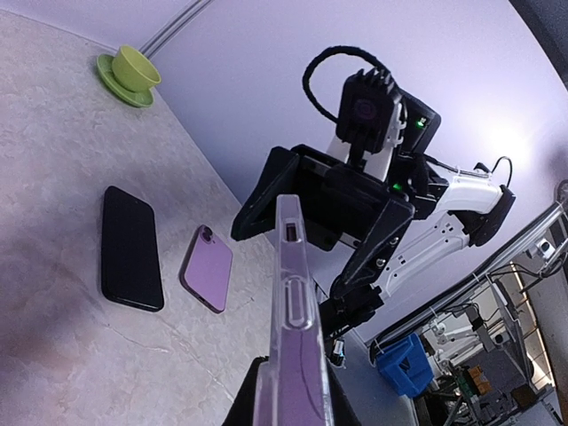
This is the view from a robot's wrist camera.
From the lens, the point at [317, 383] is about 0.049m away.
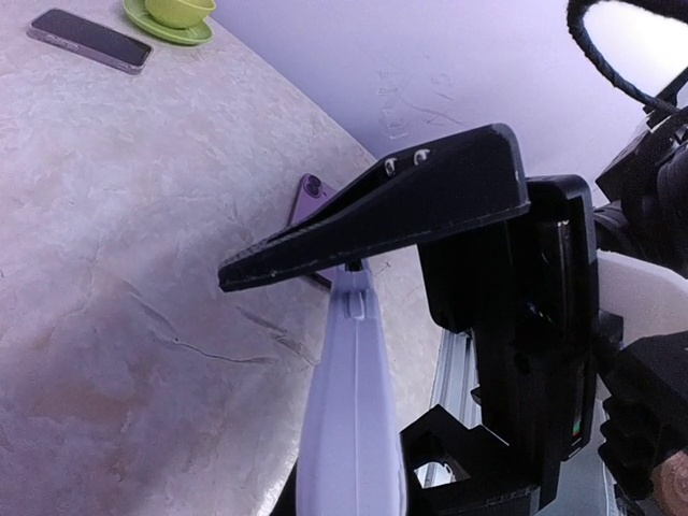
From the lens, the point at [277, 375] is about 0.242m away.
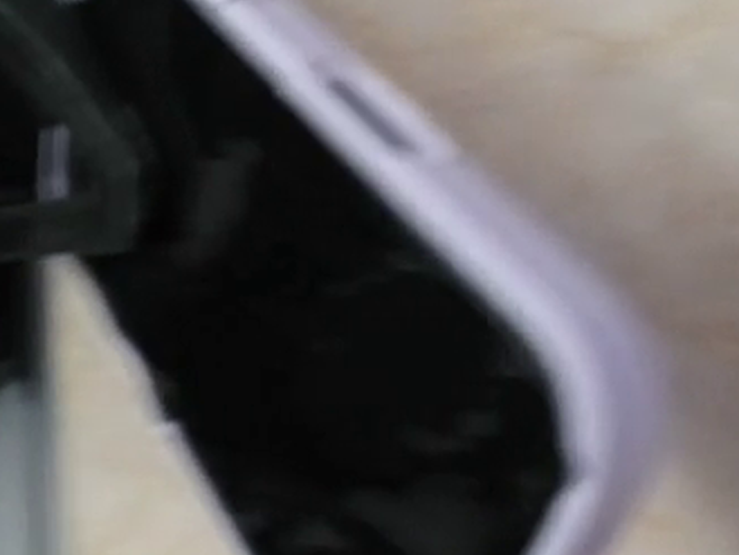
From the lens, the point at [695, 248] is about 0.359m away.
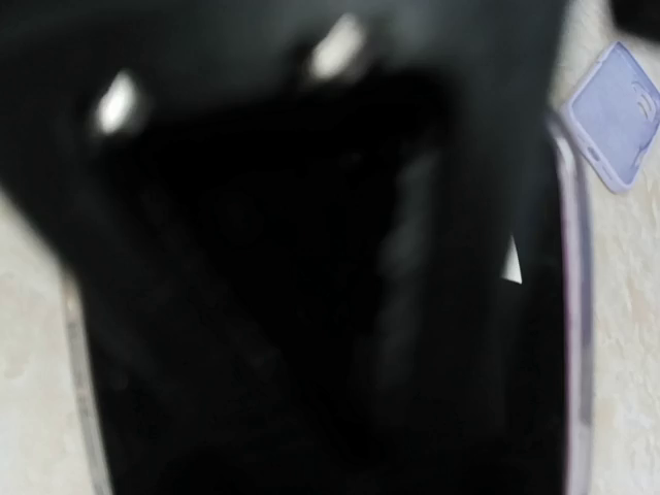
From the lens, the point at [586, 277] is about 0.298m away.
